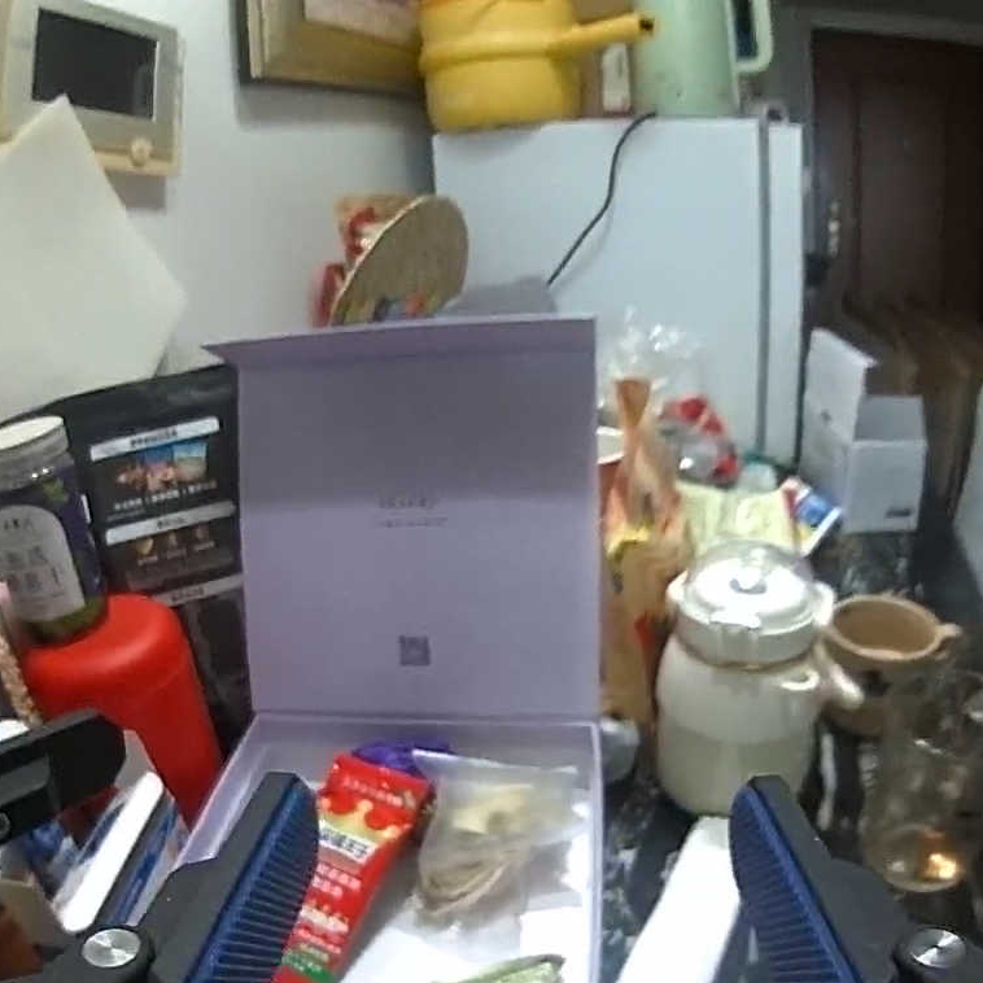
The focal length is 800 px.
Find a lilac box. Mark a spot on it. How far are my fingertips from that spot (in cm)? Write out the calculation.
Where the fingertips would meet: at (530, 794), depth ≈ 12.9 cm
Lilac box: at (414, 464), depth ≈ 47.0 cm
Ahead = object depth - fingertip depth = 47.0 - 12.9 = 34.1 cm
Right of the fingertips ≈ -6.6 cm
Down from the fingertips ≈ -10.2 cm
Straight-line distance = sqrt(ahead^2 + right^2 + down^2) = sqrt(34.1^2 + (-6.6)^2 + (-10.2)^2) = 36.2 cm
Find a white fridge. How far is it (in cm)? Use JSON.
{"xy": [703, 236], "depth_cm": 97.4}
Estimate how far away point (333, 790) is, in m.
0.43
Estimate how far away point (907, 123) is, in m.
3.00
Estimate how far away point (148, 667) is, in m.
0.40
